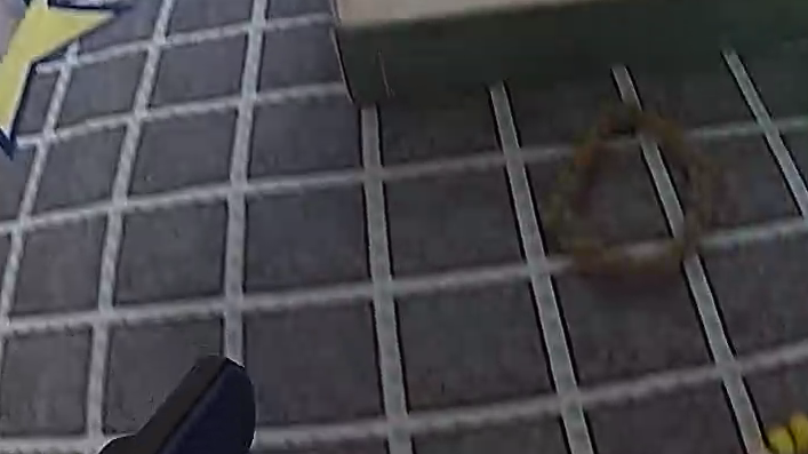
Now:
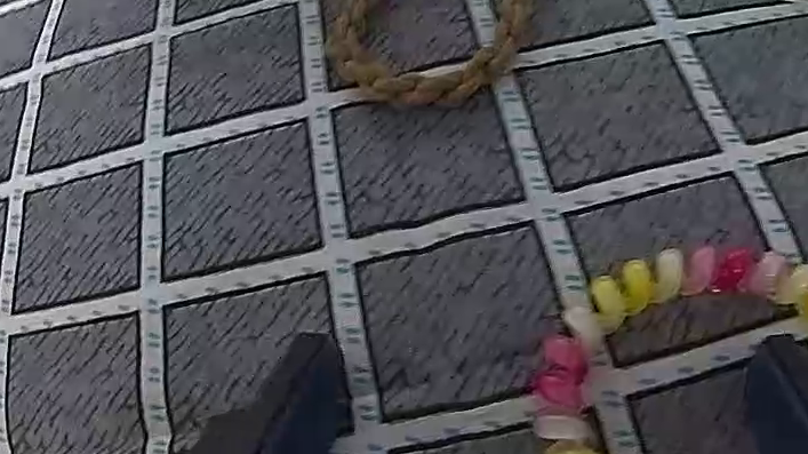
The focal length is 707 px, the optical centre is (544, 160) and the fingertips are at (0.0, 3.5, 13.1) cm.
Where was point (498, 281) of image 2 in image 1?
[697, 426]
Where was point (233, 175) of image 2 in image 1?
[466, 323]
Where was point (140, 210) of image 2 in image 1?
[375, 346]
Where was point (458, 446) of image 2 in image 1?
out of view
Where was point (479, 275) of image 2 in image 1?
[683, 420]
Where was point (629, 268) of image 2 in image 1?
[793, 419]
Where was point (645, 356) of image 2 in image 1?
out of view
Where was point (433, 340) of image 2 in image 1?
out of view
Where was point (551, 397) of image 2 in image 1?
out of view
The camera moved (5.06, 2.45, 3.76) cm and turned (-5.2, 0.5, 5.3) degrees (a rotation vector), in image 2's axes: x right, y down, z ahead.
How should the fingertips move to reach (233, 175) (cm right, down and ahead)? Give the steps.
Same point in image 1: (466, 323)
Lens distortion: too large to triangulate
Depth by eye ≈ 14.6 cm
Right of the camera ≈ -6.9 cm
Down from the camera ≈ 0.3 cm
From the fingertips = (right, down, depth) - fingertips = (-6.9, 0.3, 14.6) - (0.0, 3.5, 13.1) = (-6.9, -3.2, 1.5) cm
Would the fingertips close on that exact spot? no
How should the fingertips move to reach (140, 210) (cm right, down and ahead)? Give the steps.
Same point in image 1: (375, 346)
Lens distortion: too large to triangulate
Depth by eye ≈ 14.1 cm
Right of the camera ≈ -9.2 cm
Down from the camera ≈ 1.1 cm
From the fingertips = (right, down, depth) - fingertips = (-9.2, 1.1, 14.1) - (0.0, 3.5, 13.1) = (-9.2, -2.4, 1.0) cm
Would the fingertips close on that exact spot? no
